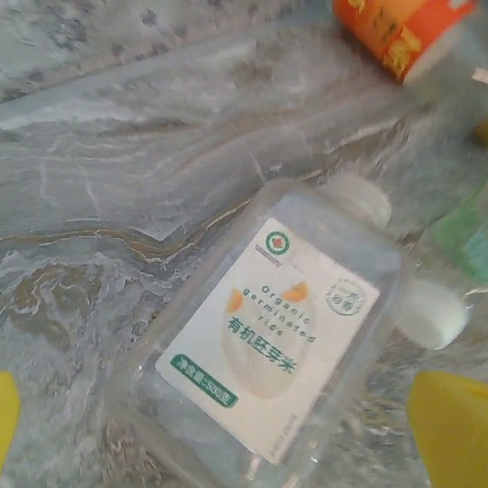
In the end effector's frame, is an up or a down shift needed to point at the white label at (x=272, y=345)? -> For pointing at the white label at (x=272, y=345), the required vertical shift in the tool frame is down.
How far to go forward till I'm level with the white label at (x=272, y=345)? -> About 64 mm, forward only.
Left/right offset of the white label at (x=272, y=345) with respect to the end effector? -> Roughly 26 mm to the right for the white label at (x=272, y=345).
